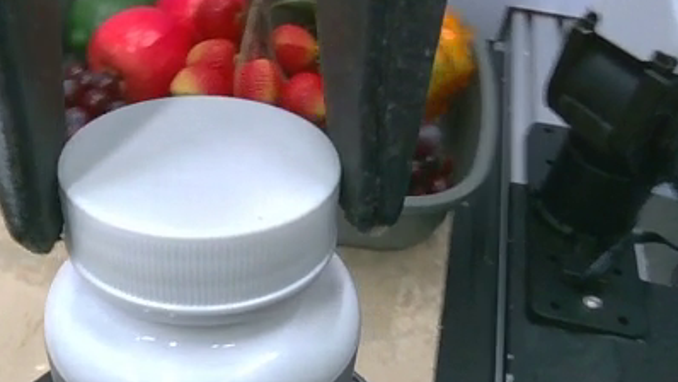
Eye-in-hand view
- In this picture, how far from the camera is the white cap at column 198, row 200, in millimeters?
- About 82 mm
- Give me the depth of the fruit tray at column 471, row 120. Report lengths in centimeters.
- About 45.8 cm
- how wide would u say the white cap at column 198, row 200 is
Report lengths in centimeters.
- About 3.4 cm
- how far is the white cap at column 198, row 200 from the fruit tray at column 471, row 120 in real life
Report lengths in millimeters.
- About 420 mm
